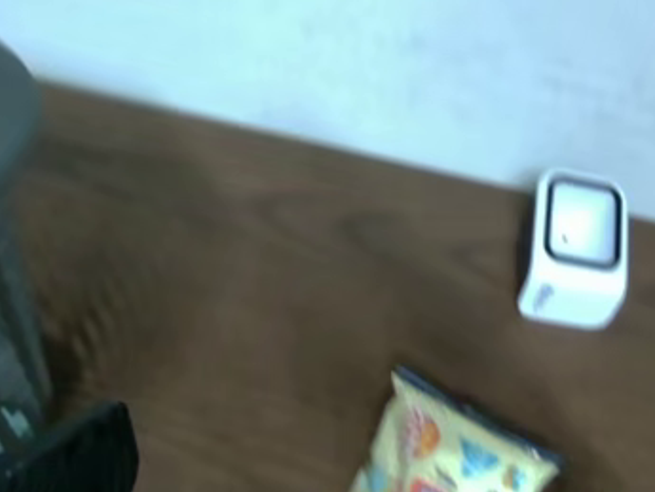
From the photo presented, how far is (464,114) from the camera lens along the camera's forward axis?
58.4 cm

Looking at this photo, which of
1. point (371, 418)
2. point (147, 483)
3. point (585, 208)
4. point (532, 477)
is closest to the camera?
point (532, 477)

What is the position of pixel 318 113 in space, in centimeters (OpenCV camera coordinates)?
(-0.8, -13.5, 63.0)

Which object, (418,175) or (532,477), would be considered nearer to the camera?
(532,477)

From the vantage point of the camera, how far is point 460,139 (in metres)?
0.61

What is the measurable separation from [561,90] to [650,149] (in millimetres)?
114

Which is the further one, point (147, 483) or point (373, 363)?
point (373, 363)

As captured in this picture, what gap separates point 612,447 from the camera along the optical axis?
48.0 centimetres

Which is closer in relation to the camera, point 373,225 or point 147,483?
point 147,483

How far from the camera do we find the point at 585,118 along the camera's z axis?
551 mm

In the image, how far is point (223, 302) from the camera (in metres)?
0.54

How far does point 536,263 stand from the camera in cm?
51.1

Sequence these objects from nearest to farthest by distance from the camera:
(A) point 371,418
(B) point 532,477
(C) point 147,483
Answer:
(B) point 532,477
(C) point 147,483
(A) point 371,418

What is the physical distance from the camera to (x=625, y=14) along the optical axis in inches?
18.25

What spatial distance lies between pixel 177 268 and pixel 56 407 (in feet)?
0.46

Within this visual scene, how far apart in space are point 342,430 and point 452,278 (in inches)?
6.92

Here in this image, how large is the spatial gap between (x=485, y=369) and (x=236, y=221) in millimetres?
263

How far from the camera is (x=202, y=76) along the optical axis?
63.4 centimetres

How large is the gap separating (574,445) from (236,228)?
13.71 inches

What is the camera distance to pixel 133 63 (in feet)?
2.10

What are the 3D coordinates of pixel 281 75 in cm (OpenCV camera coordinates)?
(-4.2, -16.6, 60.5)

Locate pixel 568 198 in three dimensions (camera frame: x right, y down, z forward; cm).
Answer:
(21.6, -4.2, 52.6)

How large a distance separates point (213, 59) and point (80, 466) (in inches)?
22.28
